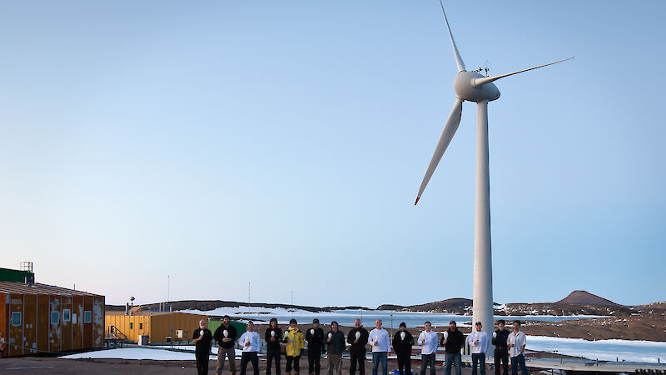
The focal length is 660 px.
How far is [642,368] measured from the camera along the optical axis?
33719 mm

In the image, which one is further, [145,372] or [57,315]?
[57,315]

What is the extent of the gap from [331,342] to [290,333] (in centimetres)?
142

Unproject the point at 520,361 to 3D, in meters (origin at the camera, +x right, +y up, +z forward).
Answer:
(6.49, -6.01, 22.78)

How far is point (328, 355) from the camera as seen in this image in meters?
22.7

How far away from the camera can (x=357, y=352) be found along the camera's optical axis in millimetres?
22203

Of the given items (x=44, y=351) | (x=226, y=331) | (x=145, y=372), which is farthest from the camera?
(x=44, y=351)

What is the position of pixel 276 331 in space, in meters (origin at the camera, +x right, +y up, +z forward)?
(-1.87, -4.79, 21.97)

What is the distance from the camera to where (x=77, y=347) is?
133ft

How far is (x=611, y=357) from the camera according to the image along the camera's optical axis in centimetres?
5262

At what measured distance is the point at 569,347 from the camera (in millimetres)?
69312

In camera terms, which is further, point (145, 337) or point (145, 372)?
point (145, 337)

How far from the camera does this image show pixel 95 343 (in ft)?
138

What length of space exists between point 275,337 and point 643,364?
25.0 metres

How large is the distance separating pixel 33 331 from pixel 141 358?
23.8 ft

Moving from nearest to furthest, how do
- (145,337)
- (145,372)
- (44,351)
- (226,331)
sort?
(226,331)
(145,372)
(44,351)
(145,337)

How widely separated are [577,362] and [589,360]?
2830mm

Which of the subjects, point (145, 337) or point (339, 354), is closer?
point (339, 354)

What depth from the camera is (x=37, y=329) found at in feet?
123

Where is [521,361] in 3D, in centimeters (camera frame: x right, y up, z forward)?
(652, -601, 2278)

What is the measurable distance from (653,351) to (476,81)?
39.6 metres

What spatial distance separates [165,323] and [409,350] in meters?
35.3

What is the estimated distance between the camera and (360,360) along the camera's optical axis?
22156 mm
